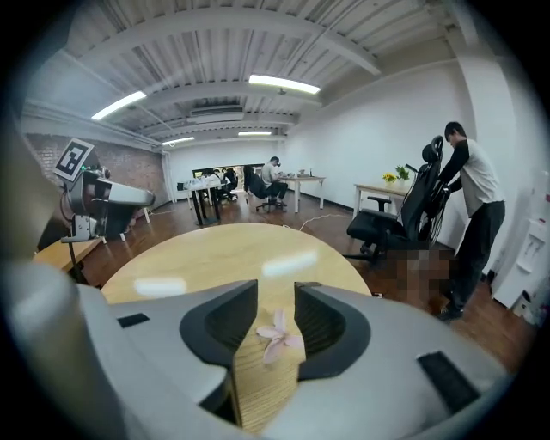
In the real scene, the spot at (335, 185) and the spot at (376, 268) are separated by 2.43 m, point to point.
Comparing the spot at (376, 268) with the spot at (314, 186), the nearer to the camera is the spot at (376, 268).
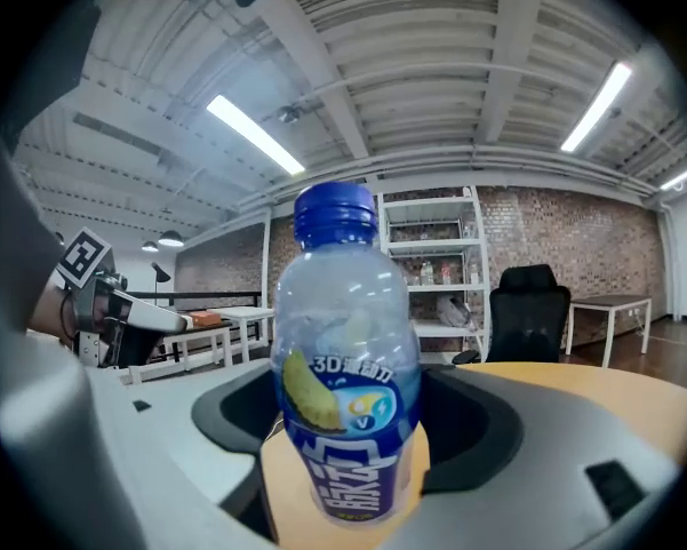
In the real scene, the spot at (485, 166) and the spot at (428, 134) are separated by 0.97 m, point to point.
